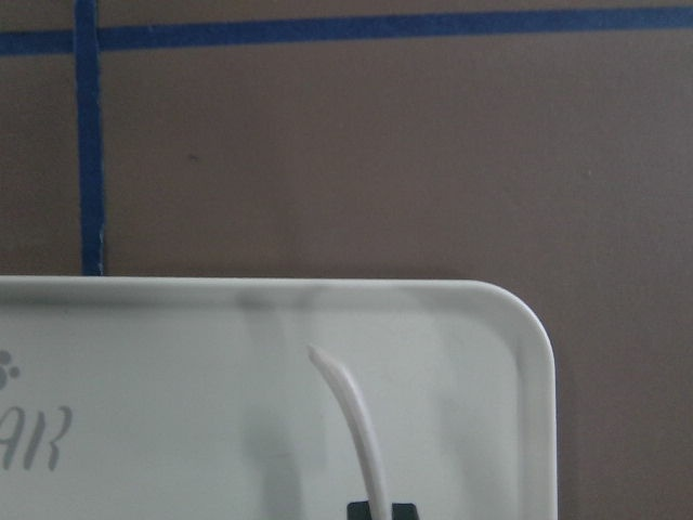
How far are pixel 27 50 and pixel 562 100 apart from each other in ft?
0.738

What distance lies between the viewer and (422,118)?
0.212 m

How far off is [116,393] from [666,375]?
22.2cm

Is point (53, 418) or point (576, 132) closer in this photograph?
point (53, 418)

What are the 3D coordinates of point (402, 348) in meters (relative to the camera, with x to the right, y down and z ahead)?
(0.022, 0.034, 0.201)

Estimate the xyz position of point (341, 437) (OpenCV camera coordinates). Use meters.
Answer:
(-0.002, 0.068, 0.197)

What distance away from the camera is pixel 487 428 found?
200mm

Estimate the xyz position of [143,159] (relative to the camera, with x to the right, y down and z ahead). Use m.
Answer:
(-0.083, -0.042, 0.205)

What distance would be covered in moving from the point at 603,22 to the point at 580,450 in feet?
0.602

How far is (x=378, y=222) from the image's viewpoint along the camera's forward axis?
0.208 metres

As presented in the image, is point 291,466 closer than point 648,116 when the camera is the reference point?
Yes

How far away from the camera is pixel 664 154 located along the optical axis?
0.217 metres

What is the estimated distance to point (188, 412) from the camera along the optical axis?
0.637ft

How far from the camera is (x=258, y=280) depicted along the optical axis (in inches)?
7.64

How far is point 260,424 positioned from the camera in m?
0.195

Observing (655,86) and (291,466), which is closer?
(291,466)

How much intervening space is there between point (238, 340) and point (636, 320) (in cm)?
16.4

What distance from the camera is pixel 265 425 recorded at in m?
0.195

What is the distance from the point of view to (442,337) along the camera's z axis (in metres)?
0.202

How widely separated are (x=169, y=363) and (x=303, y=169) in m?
0.094

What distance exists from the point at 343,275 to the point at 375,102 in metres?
0.074
